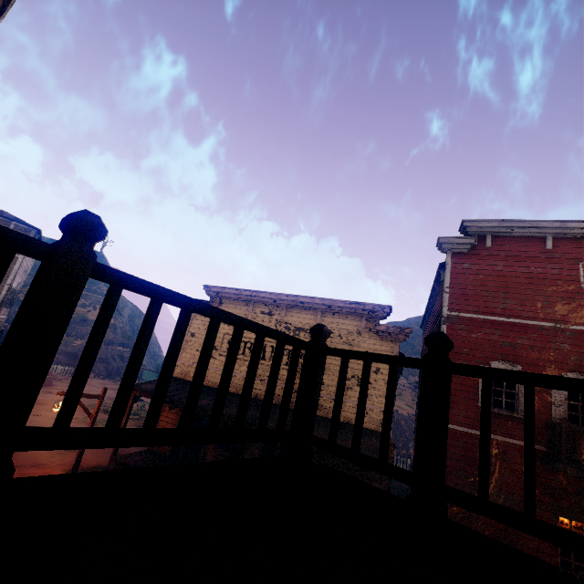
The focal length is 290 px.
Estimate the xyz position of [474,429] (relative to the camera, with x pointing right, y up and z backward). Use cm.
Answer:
(612, -460, -977)

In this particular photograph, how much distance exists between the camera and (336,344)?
1210cm

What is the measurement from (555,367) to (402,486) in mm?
14763

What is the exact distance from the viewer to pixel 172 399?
439 inches

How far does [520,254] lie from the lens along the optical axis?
36.3 ft

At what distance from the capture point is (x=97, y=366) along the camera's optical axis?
35.8m

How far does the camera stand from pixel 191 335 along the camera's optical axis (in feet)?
47.9

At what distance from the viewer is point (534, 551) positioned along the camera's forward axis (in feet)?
27.6

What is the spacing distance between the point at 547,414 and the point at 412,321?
55.0 m

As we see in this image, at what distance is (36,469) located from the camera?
11320 mm

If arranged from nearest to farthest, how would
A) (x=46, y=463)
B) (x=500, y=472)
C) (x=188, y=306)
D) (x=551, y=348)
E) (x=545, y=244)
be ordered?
(x=188, y=306) < (x=500, y=472) < (x=551, y=348) < (x=545, y=244) < (x=46, y=463)

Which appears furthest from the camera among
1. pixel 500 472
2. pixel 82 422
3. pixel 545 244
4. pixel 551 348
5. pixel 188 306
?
pixel 82 422

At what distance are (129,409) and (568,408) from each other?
15.9 m

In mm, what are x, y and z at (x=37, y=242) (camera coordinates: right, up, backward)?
(-990, 194, -1138)

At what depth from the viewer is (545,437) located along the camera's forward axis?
30.0 ft

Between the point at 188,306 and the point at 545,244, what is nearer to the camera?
the point at 188,306

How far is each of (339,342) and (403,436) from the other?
22.4 meters

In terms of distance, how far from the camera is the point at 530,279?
1069cm

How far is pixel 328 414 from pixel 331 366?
1.83 metres

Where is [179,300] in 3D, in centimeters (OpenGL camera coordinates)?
(-61, -5, -157)

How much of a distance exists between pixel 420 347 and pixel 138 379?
154 ft

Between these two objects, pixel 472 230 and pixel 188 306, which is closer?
pixel 188 306

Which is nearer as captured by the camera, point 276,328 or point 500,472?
point 500,472
